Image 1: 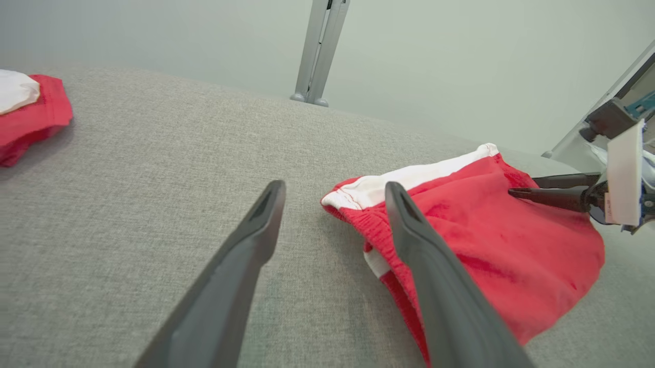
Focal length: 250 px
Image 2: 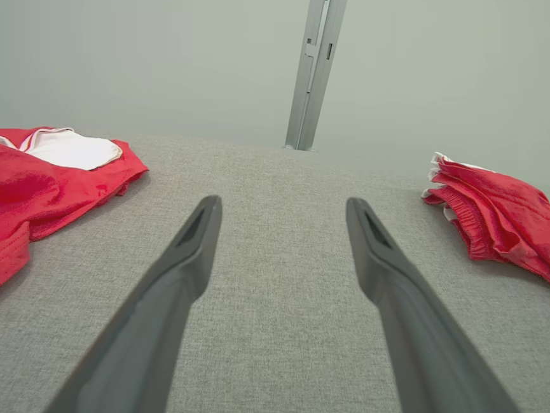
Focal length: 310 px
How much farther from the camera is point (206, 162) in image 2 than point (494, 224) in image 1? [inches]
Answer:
7.0
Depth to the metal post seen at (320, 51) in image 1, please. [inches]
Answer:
23.7
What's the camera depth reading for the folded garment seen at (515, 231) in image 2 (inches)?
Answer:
11.5
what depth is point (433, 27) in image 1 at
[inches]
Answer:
23.6
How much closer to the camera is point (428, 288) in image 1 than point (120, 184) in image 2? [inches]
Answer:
9.1
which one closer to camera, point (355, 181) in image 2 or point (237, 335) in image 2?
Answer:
point (237, 335) in image 2
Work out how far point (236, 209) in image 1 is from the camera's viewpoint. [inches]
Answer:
6.7
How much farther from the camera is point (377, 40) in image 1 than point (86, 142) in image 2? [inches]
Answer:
9.1
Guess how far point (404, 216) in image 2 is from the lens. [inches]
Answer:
13.8
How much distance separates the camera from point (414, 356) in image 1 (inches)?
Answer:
5.3
